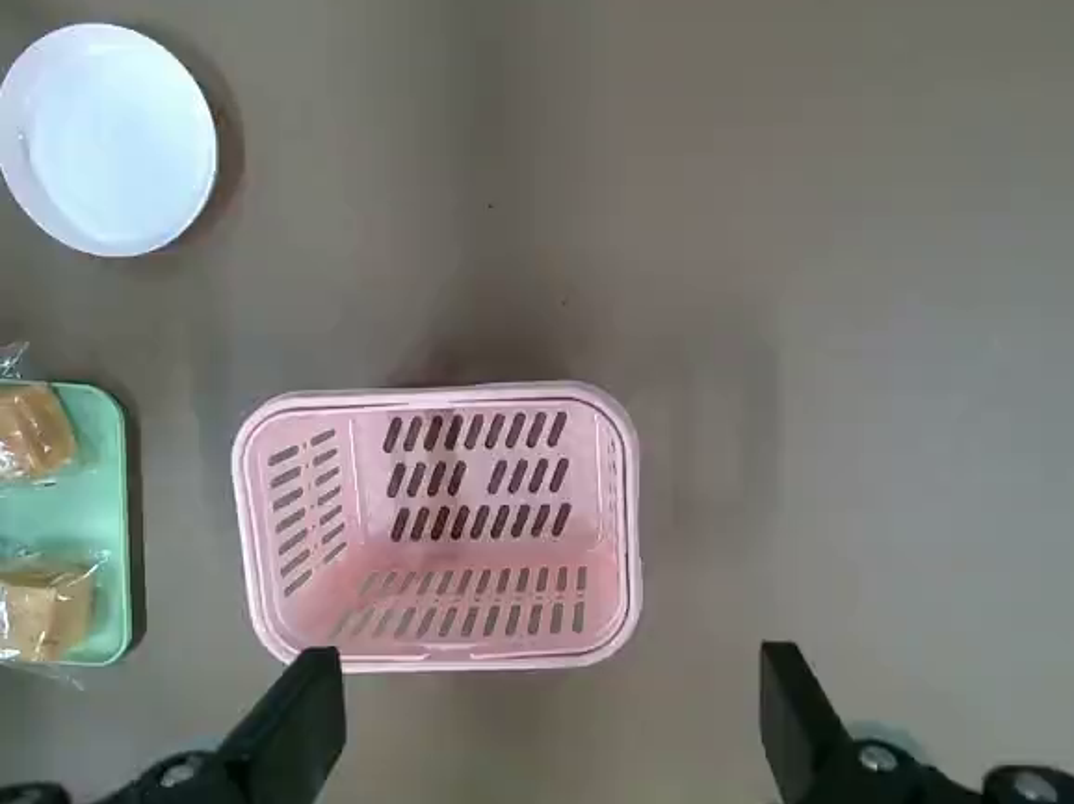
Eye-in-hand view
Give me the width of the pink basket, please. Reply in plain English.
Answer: roughly 0.192 metres
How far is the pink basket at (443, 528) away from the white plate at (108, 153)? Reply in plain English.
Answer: Approximately 0.426 metres.
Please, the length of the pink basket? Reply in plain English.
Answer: 0.273 metres or so.
